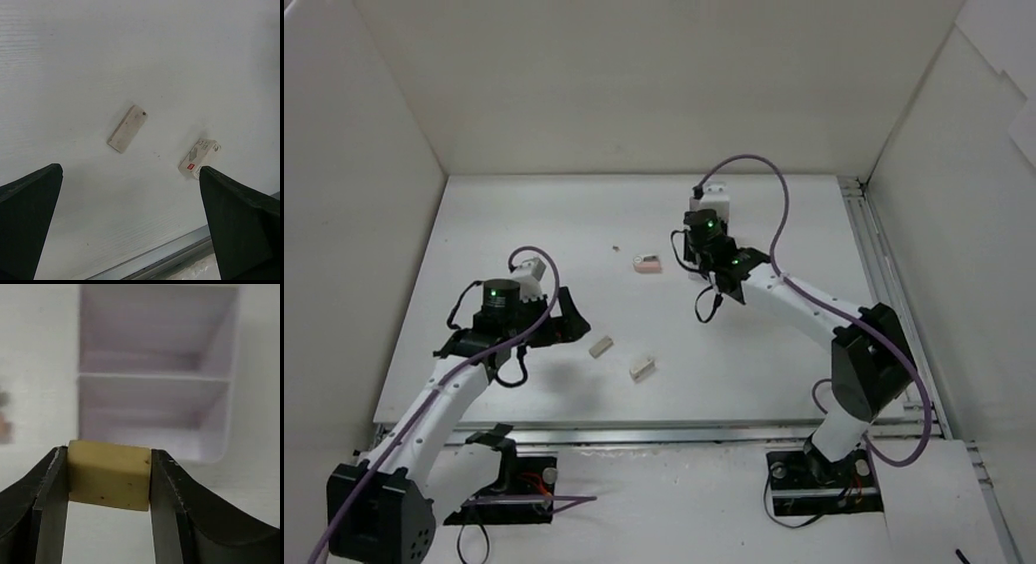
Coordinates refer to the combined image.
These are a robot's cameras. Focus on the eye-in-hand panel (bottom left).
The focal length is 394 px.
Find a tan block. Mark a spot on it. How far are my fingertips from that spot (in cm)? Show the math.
Where the fingertips would meet: at (108, 458), depth ≈ 14.9 cm
Tan block: at (111, 477), depth ≈ 13.9 cm
Forward = object depth − fingertip depth = 13.9 − 14.9 = -1.0 cm
Right of the fingertips ≈ 0.1 cm
Down from the fingertips ≈ 0.6 cm
Straight-line distance = √(forward² + right² + down²) = √((-1.0)² + 0.1² + 0.6²) = 1.2 cm
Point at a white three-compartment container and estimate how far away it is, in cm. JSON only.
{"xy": [231, 366], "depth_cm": 23.3}
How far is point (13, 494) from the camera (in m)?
0.10
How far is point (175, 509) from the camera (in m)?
0.09
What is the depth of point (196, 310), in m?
0.25
